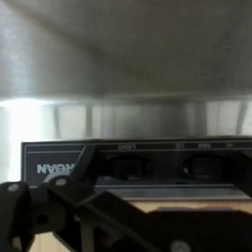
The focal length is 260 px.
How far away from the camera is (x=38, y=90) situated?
0.497 feet

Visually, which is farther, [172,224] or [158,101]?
[158,101]

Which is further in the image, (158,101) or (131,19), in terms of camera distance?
(158,101)

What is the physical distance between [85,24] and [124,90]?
0.178ft

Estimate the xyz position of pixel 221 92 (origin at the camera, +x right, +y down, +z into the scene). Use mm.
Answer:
(57, -20, 154)

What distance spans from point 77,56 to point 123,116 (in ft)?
0.162

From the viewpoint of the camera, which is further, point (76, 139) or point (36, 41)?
point (76, 139)

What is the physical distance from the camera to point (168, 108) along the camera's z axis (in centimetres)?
15.7

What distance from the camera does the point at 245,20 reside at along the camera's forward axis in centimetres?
10.5

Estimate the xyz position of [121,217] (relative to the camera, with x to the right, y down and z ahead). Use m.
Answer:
(-0.002, 0.030, 0.083)

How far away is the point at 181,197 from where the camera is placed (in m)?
0.155

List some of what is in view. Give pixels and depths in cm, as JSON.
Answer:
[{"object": "fan switch", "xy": [204, 167], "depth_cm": 15.2}, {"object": "light switch", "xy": [127, 167], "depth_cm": 15.4}, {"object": "black control panel", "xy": [165, 150], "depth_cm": 15.6}]

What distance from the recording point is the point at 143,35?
0.365 feet

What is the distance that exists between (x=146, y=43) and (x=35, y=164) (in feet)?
0.325

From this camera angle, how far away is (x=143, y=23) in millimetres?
105

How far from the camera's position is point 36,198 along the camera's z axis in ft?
0.320

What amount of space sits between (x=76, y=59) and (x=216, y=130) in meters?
0.091

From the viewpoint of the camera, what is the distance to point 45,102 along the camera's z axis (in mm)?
159
